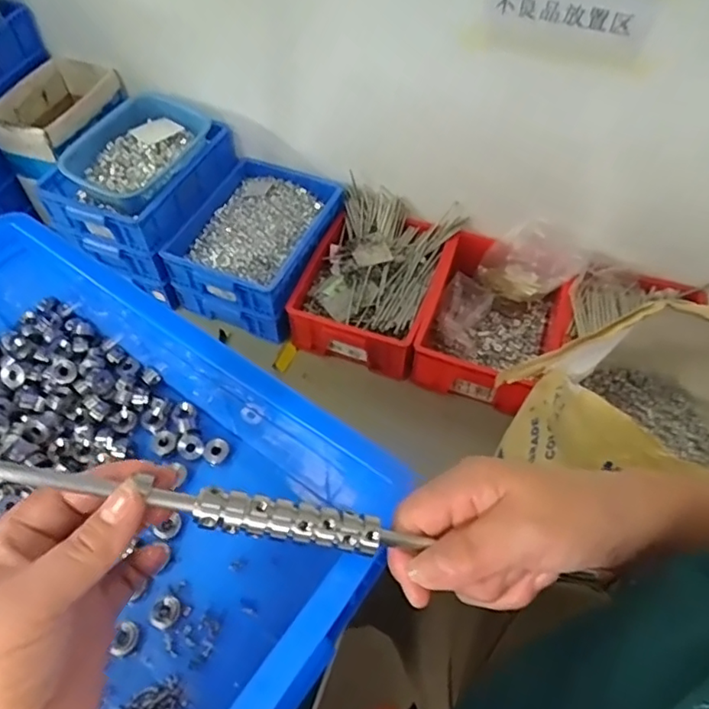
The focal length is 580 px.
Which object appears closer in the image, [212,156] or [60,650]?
[60,650]

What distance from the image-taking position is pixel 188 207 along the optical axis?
1.53 m

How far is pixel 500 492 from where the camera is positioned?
0.947 feet

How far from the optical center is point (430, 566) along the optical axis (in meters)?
0.28

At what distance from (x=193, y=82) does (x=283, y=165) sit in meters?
0.33

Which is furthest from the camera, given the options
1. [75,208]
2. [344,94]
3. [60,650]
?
[344,94]

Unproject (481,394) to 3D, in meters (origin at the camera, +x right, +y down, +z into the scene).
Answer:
(0.296, 0.092, 1.355)

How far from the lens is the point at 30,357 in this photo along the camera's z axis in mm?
500

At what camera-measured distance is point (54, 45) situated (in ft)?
5.25

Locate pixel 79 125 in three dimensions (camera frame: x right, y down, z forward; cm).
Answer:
(-71.2, -59.2, 149.0)

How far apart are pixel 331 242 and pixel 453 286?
35.4 centimetres

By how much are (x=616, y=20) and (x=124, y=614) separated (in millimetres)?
1283

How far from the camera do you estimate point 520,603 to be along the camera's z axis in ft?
0.97

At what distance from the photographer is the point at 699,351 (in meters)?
0.94

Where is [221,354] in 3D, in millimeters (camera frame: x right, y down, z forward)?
(-91, 0, 399)

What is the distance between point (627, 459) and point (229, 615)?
1.765 feet

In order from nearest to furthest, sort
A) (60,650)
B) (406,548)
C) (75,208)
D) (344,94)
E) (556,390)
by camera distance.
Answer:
(60,650), (406,548), (556,390), (75,208), (344,94)

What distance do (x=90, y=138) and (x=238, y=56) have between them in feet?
1.47

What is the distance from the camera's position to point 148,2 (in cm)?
145.2

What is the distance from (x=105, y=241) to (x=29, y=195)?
369 millimetres

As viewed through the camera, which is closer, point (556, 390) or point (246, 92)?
point (556, 390)

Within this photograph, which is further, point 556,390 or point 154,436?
point 556,390

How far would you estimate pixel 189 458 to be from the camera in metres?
0.45
